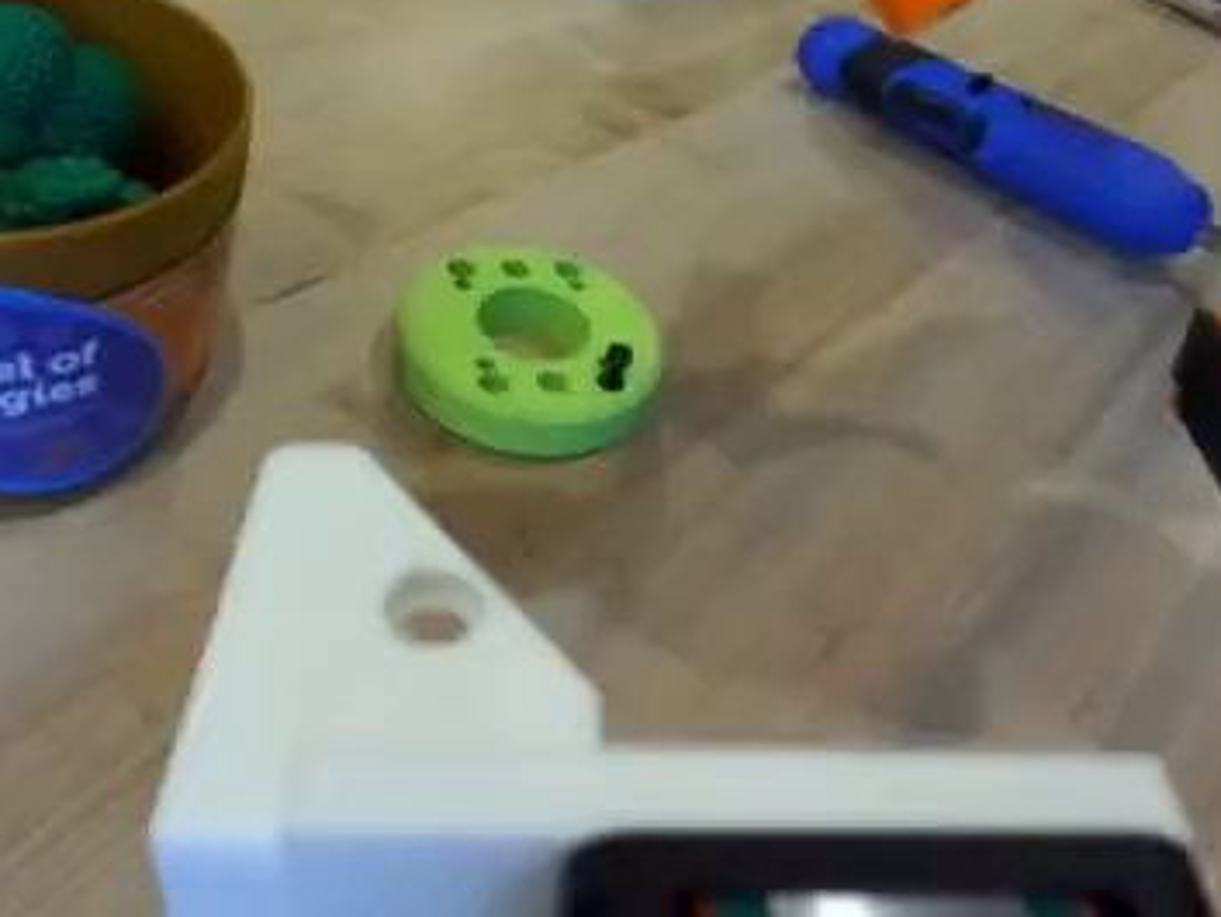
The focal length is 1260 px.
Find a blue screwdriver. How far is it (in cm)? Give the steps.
Location: (1084, 174)
Endpoints: (993, 189), (1037, 103)
Size in pixels = sqrt((1037 - 993)^2 + (189 - 103)^2) = 97 px
Real size: about 4.4 cm
Distance from the camera = focal length * real size / size in pixels = 1260 * 4.4 / 97 = 57.2 cm
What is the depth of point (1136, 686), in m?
0.38
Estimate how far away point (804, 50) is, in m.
0.63
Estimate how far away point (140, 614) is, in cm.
32.2
